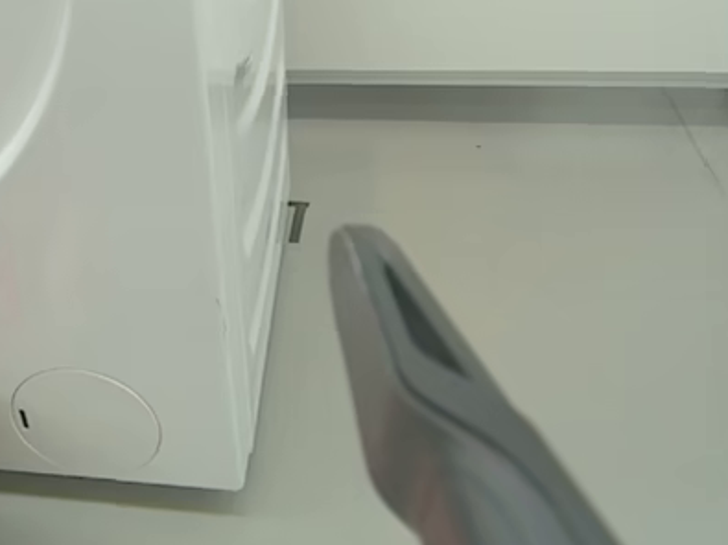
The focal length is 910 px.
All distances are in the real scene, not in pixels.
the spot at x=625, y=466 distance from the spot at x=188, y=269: 14.4 inches
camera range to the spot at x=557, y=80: 43.5 inches
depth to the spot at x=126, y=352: 22.0 inches
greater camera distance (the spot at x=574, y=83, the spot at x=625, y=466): The spot at x=574, y=83
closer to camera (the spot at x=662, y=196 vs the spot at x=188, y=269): The spot at x=188, y=269
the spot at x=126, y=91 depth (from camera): 17.6 inches
